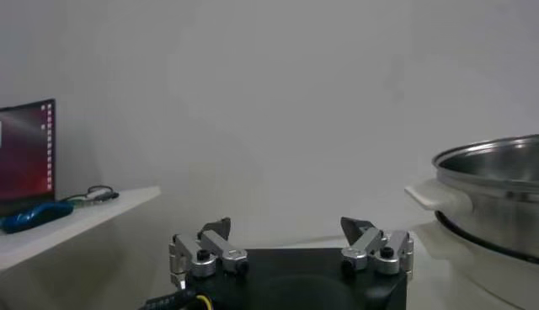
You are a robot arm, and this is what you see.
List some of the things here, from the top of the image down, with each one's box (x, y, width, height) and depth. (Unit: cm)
1. computer monitor: [0, 99, 56, 117], 68.3 cm
2. stainless steel pot: [406, 135, 133, 124], 26.5 cm
3. white electric cooker: [405, 135, 134, 174], 27.2 cm
4. black cable: [59, 184, 60, 19], 56.7 cm
5. white shelf: [0, 187, 161, 85], 33.3 cm
6. blue computer mouse: [2, 202, 71, 31], 43.3 cm

